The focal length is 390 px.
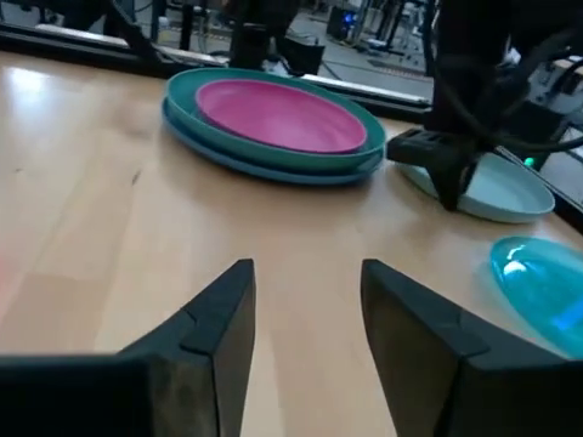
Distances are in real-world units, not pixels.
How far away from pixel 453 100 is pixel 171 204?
10.17 inches

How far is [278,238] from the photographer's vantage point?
31.3cm

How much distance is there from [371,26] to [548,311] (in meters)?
5.04

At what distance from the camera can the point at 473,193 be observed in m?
0.47

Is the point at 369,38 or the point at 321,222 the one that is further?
the point at 369,38

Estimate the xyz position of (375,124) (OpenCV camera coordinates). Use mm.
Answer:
(98, -110, 472)

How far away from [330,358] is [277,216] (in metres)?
0.14

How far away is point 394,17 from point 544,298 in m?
5.08

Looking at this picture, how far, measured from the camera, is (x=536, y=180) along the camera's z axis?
502mm

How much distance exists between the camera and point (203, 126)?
0.36 m

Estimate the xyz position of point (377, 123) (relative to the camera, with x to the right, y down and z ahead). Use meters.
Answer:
(0.100, -0.112, 0.473)

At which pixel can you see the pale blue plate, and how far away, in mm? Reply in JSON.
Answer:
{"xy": [499, 192], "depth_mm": 494}

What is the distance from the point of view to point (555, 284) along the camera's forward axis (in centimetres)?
35.1

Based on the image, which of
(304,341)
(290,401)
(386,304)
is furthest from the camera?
(304,341)

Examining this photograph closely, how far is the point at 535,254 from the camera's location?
379 mm

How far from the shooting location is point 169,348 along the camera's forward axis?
2.37 inches

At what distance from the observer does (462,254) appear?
35.9 centimetres

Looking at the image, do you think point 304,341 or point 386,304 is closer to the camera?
point 386,304
